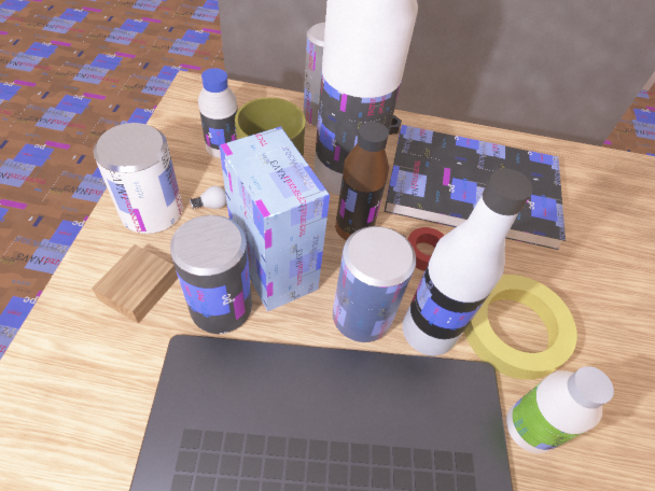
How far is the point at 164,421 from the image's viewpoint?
0.44 meters

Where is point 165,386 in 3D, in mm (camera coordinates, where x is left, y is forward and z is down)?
(154, 460, 133)

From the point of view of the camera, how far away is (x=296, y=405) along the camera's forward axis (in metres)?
0.46

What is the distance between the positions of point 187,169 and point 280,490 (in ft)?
1.34

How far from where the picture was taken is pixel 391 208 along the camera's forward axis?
61.9cm

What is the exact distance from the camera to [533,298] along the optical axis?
545 mm

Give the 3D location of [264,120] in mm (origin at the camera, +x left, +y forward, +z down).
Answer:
(79, 613, -157)

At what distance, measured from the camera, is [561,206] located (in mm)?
629

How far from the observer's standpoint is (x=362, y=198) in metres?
0.53

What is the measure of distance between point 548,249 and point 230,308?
0.40 meters

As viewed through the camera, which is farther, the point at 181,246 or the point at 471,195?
the point at 471,195

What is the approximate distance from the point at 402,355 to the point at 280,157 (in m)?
0.23

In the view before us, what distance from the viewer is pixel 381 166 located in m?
0.50

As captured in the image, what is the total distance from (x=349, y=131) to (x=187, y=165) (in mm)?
232

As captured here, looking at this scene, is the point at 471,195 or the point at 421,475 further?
the point at 471,195

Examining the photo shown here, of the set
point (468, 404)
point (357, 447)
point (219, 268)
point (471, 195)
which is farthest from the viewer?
point (471, 195)

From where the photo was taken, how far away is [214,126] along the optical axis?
2.016ft

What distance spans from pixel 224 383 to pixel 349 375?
121mm

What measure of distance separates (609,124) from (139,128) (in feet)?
2.87

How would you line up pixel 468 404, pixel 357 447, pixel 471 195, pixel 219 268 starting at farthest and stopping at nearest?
pixel 471 195 > pixel 468 404 > pixel 357 447 > pixel 219 268

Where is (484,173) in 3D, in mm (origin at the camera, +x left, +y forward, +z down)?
(-209, 652, -95)

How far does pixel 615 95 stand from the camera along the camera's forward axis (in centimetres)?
90.7
